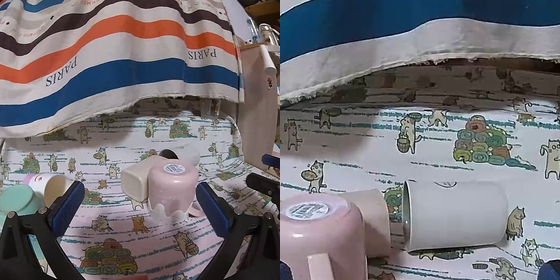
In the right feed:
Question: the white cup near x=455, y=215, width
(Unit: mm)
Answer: The white cup near x=455, y=215: about 73mm.

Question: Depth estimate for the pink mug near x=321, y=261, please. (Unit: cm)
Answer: 18.3cm.

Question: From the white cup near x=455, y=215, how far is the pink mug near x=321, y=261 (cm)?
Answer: 15.9cm or so.

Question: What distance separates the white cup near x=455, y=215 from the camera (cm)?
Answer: It's about 30.2cm away.

